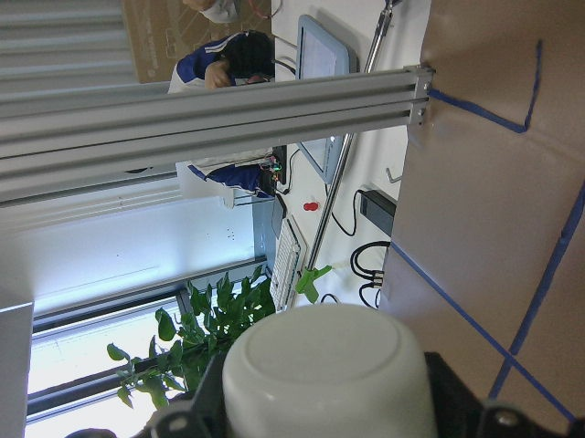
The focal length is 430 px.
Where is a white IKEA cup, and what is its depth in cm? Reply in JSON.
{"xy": [325, 370], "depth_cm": 11.0}
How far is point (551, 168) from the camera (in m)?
0.391
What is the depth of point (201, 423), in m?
0.109
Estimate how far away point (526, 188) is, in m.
0.421
